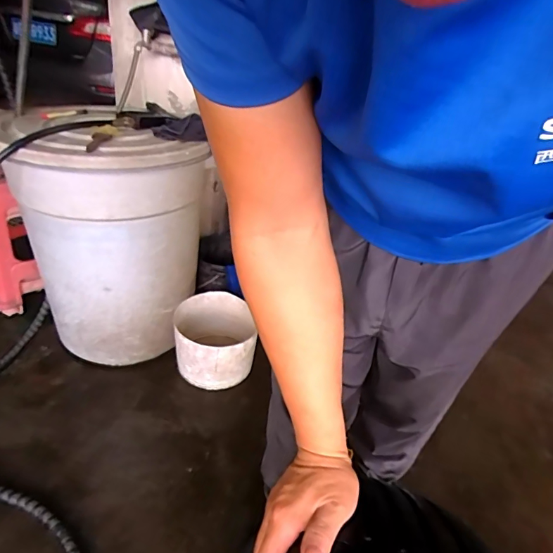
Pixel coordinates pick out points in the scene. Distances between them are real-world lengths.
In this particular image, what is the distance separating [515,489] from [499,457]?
0.10m

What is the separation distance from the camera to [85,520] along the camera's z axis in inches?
36.86

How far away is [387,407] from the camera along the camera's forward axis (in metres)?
0.75

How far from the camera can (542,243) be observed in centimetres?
50.4

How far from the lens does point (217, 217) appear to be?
5.975 ft

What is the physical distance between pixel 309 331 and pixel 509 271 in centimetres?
29.7

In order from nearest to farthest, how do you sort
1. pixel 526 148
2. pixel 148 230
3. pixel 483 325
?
pixel 526 148 → pixel 483 325 → pixel 148 230

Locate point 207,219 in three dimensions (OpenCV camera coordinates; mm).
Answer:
(-301, -249, 1776)

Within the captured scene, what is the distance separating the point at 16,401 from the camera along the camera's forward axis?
1.23 meters

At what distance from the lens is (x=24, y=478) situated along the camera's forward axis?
1007mm

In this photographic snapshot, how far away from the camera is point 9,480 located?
0.99 m

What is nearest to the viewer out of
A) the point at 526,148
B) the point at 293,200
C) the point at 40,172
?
the point at 526,148

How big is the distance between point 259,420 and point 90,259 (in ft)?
2.27

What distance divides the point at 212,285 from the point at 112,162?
63.7 centimetres

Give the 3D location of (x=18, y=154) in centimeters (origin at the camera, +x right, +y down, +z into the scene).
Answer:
(-60.7, -28.8, 96.4)

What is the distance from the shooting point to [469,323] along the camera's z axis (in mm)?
546

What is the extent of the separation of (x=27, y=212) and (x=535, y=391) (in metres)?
1.75

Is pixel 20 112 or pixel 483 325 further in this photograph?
pixel 20 112

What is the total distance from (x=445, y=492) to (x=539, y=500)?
0.26 m

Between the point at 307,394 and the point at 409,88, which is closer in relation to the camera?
the point at 409,88

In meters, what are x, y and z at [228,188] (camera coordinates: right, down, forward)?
(-0.040, -0.072, 0.338)

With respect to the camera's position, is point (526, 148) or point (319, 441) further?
point (319, 441)

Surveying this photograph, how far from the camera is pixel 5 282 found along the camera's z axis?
1512mm
